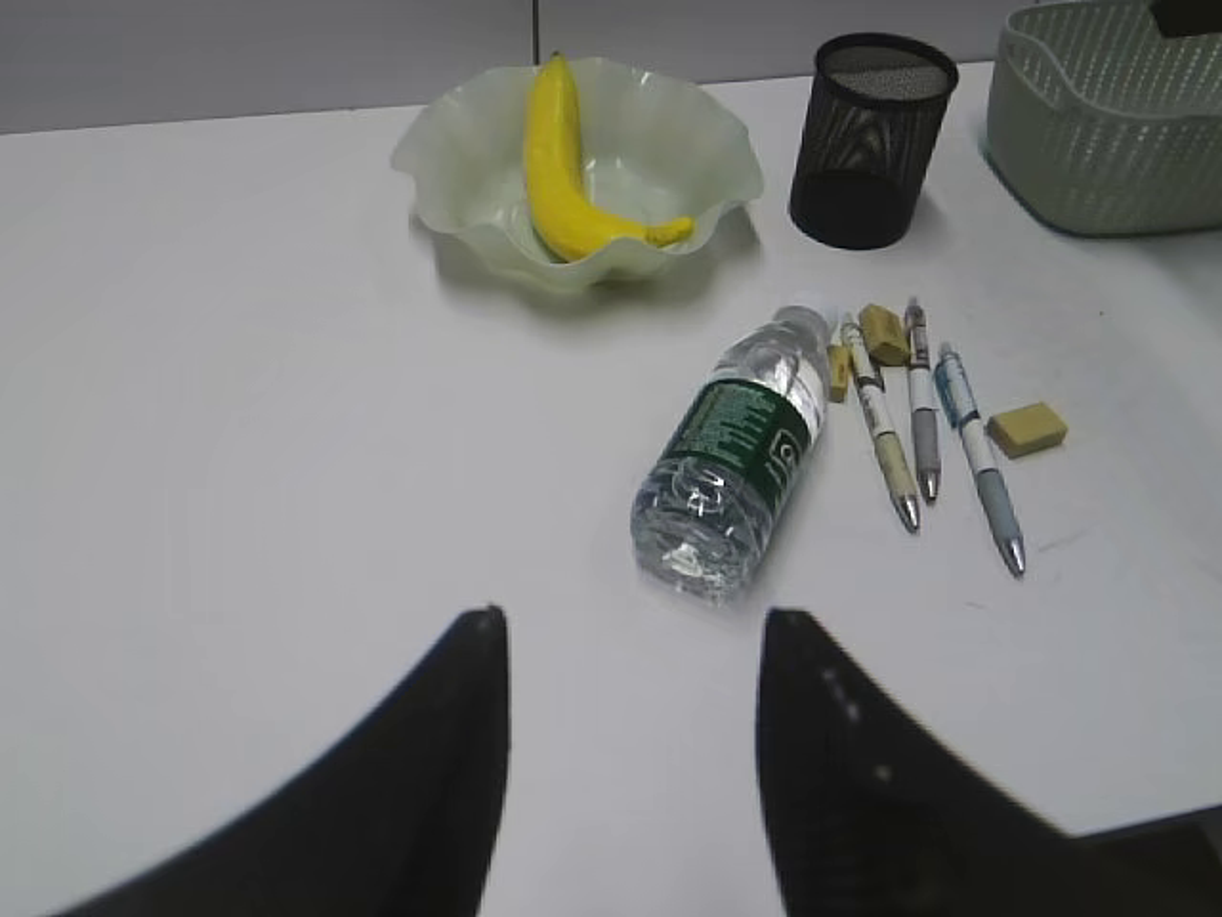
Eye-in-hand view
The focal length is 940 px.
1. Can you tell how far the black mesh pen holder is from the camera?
51.7 cm
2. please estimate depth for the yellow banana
54.1 cm
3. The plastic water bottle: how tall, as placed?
5.4 cm
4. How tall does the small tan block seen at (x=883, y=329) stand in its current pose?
1.5 cm
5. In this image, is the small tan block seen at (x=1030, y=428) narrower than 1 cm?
no
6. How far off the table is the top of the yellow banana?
5.6 cm
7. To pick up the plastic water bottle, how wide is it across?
5.4 cm
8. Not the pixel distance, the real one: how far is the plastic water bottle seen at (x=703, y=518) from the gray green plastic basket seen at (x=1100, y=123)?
35.3 cm
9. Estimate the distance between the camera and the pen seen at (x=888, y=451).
45.6 cm
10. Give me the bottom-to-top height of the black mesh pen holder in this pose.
9.4 cm
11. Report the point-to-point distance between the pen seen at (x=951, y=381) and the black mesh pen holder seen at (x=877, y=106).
15.7 cm
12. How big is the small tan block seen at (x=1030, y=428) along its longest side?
3.4 cm
